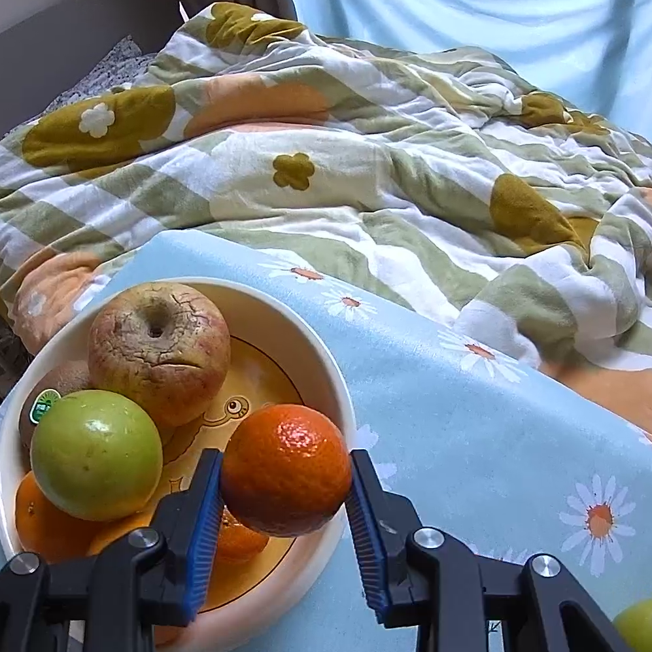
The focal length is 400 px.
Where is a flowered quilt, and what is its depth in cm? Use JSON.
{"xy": [460, 193], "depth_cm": 49.1}
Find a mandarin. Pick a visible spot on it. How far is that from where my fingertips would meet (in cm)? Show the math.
Where the fingertips would meet: at (284, 472), depth ≈ 12.9 cm
Mandarin: at (286, 476), depth ≈ 9.5 cm
Forward = object depth - fingertip depth = 9.5 - 12.9 = -3.4 cm
Right of the fingertips ≈ 0.0 cm
Down from the fingertips ≈ -0.9 cm
Distance = sqrt(forward^2 + right^2 + down^2) = sqrt((-3.4)^2 + 0.0^2 + (-0.9)^2) = 3.5 cm
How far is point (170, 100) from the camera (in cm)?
61.5
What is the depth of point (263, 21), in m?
0.659
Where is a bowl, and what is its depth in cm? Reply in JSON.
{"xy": [282, 361], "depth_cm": 21.0}
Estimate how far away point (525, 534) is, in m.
0.159
